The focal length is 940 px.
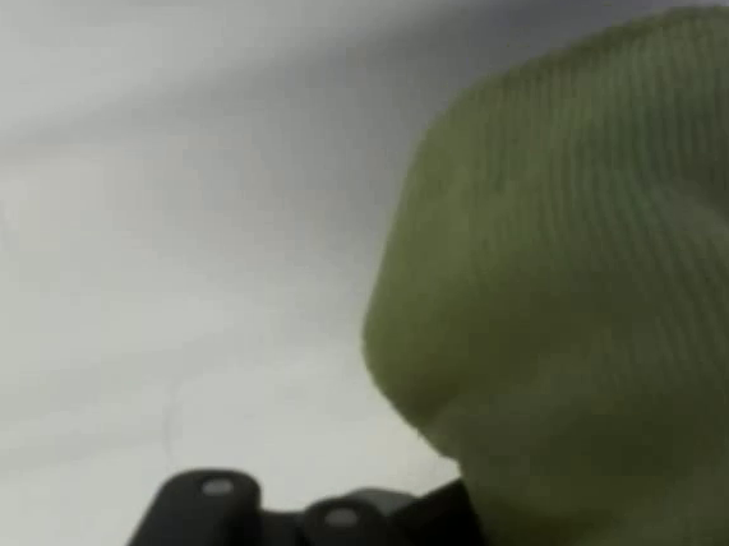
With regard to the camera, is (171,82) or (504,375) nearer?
(504,375)

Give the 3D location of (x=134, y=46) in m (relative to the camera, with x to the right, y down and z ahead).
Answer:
(-0.060, -0.059, 0.252)

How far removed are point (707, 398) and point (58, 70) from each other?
0.21 m

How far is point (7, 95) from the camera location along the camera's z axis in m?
0.26

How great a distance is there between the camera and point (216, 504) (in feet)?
0.40

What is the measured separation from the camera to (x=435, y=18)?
251 millimetres

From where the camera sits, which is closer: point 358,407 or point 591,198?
point 591,198

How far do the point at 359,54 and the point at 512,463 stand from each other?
16.4 centimetres

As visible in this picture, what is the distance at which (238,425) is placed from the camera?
0.30 m

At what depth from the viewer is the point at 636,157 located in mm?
112

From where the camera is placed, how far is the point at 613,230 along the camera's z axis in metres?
0.11

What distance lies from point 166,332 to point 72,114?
0.07 meters

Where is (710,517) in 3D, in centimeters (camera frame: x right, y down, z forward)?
(3.5, 2.5, 9.3)

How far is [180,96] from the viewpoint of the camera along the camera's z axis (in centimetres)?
25.7

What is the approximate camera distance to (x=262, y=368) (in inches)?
11.38

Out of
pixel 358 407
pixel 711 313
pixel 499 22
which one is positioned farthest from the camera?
pixel 358 407

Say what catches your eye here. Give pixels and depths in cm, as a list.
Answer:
- bunched towel (655, 299): 10.2 cm

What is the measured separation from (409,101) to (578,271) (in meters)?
0.16
